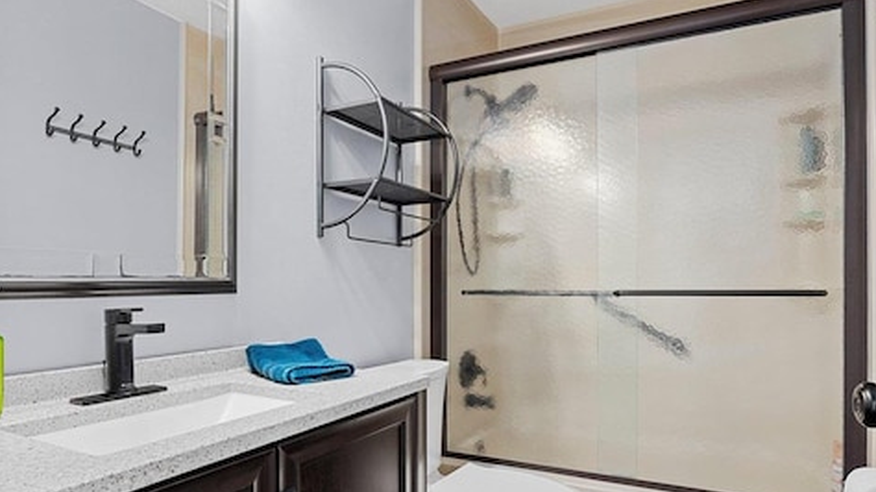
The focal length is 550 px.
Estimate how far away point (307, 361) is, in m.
1.41
